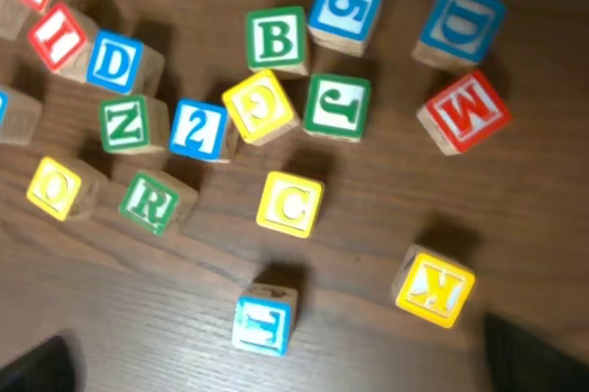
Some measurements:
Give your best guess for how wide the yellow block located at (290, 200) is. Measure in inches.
1.1 inches
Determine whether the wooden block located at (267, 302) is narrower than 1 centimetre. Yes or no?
no
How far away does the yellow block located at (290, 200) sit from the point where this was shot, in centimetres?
22.4 centimetres
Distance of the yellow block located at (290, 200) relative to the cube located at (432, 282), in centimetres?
8.3 centimetres
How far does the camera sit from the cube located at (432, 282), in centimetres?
21.1 centimetres
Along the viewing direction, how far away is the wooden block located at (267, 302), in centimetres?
23.1 centimetres
